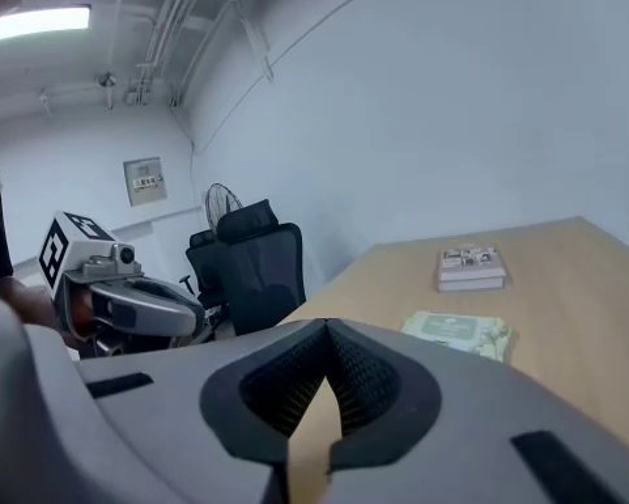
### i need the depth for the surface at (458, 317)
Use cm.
28.1 centimetres.

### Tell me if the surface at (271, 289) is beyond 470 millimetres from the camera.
yes

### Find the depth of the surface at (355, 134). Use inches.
The surface at (355, 134) sits about 36.0 inches away.

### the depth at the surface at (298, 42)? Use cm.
Estimated at 86.5 centimetres.

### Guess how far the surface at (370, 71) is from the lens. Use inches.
28.3 inches from the camera.

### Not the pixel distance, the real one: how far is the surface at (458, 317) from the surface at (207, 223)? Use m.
Best guess: 2.853 metres.

